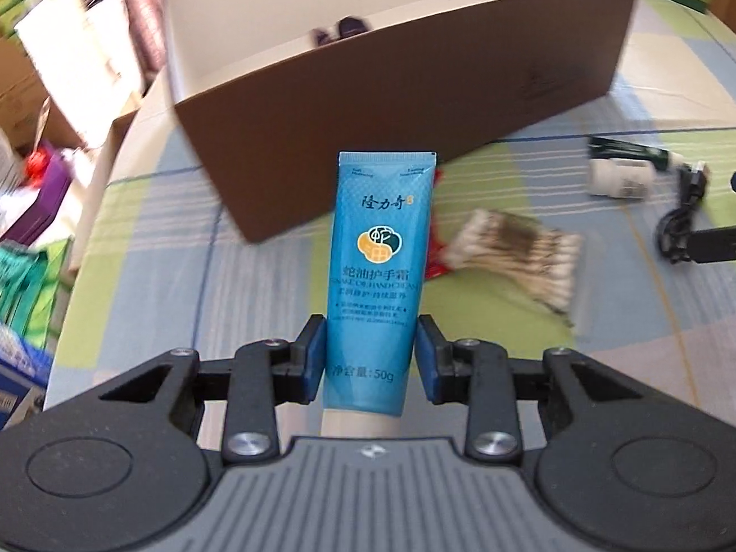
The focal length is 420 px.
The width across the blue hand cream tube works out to 3.0 cm.
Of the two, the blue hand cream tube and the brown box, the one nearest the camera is the blue hand cream tube.
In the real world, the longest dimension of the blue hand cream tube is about 8.4 cm.
